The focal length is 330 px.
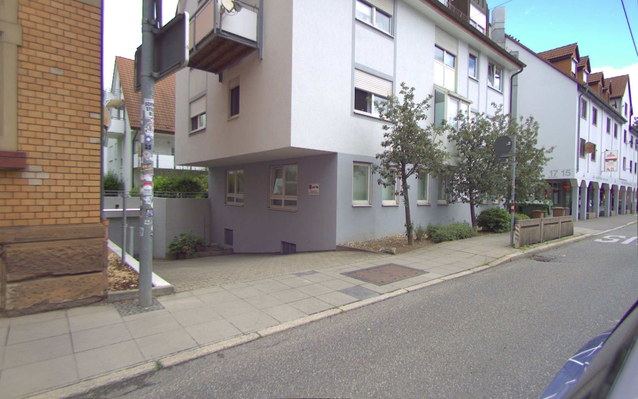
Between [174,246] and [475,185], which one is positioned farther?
[174,246]

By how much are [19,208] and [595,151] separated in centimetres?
3440

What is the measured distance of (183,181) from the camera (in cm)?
1745

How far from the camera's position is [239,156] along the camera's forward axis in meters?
11.8

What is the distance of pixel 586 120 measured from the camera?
23.7 metres

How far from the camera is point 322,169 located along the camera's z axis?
10.5 meters

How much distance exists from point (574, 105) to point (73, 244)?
2893 centimetres

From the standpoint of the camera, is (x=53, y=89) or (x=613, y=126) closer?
(x=53, y=89)

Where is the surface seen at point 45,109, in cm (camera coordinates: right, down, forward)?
(-328, -101, 402)

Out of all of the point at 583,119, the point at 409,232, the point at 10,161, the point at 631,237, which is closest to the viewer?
the point at 10,161

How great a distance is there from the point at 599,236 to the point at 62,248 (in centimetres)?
1807

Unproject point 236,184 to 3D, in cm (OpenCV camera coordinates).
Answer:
(-438, -61, 1847)

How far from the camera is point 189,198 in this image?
16.8 metres

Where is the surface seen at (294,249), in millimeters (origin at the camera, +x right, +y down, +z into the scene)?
(-736, 1838, 11763)

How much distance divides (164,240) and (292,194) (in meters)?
8.02

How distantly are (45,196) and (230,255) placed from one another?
888 centimetres

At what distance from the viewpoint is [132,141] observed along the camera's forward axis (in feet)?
81.8

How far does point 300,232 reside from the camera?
37.5ft

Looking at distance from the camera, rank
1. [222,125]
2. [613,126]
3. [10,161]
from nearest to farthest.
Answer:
[10,161] → [222,125] → [613,126]

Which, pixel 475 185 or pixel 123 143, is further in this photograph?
pixel 123 143

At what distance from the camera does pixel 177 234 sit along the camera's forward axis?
16.4 m

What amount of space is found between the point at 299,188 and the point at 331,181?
5.34ft

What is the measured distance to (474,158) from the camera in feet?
42.8
